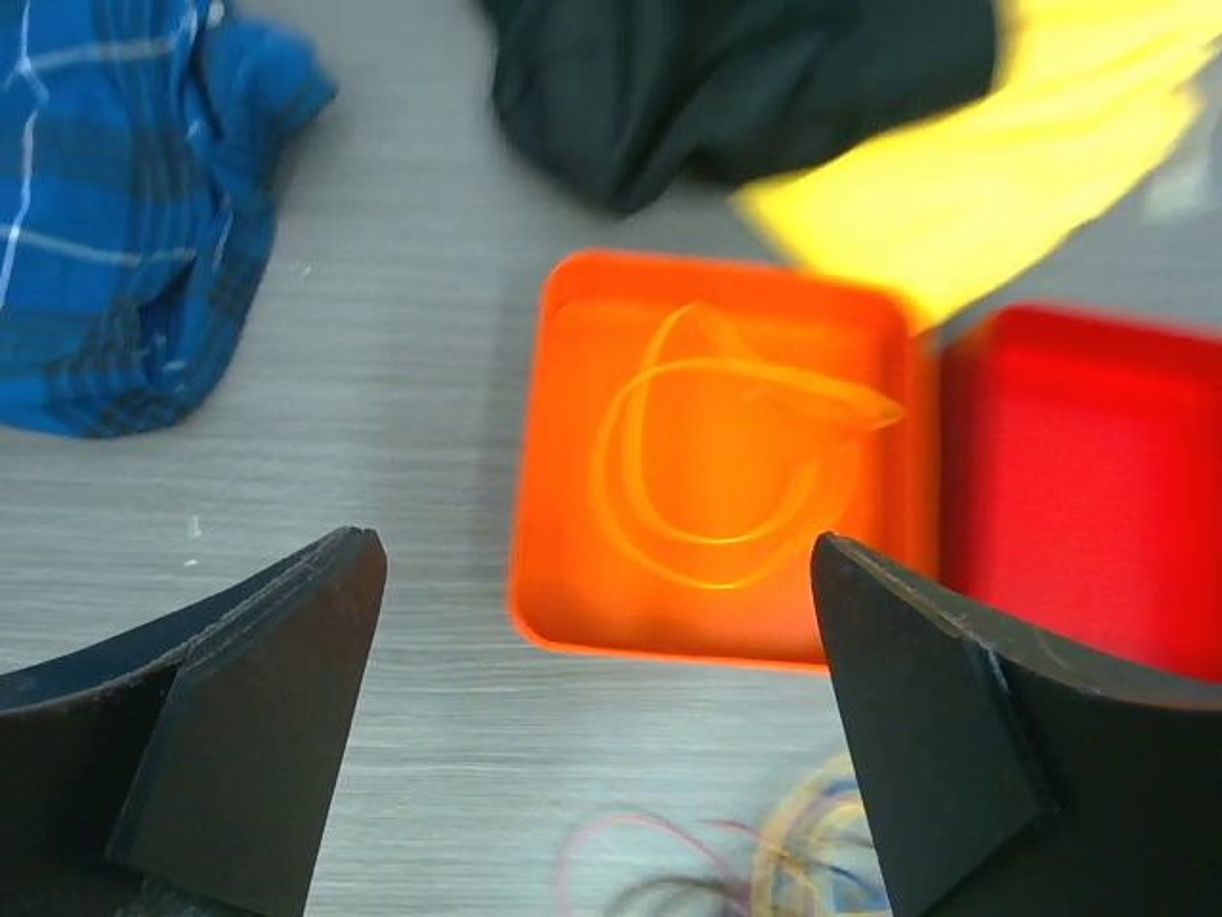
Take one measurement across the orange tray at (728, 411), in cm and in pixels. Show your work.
Real size ≈ 19.2 cm
Opposite edges: (714, 660), (751, 266)
Apparent size = sqrt((751 - 714)^2 + (660 - 266)^2) = 396 px
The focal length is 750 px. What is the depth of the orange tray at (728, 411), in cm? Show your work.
Distance = focal length * real size / apparent size = 750 * 19.2 / 396 = 36.4 cm
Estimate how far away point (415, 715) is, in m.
0.359
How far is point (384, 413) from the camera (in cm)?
38.7
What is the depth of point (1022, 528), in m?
0.393
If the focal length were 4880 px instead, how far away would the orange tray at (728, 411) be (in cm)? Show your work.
Distance = focal length * real size / apparent size = 4880 * 19.2 / 396 = 236.6 cm
